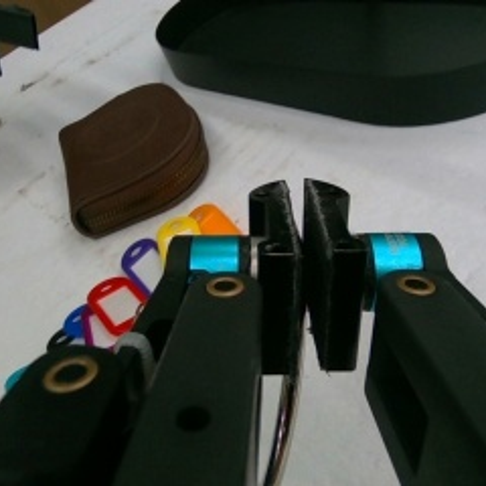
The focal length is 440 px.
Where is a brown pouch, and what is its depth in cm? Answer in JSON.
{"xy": [134, 152], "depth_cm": 24.4}
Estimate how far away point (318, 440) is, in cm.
14.4
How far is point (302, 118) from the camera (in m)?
0.264
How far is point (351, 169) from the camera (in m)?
0.223
